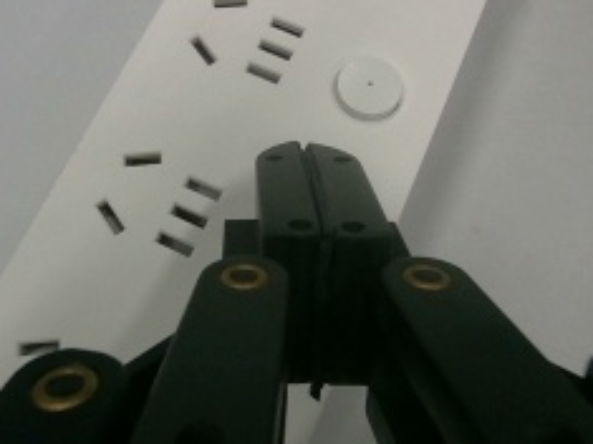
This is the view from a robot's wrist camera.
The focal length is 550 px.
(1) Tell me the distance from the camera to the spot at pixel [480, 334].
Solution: 2.6 inches
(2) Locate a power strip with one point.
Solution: [235, 107]
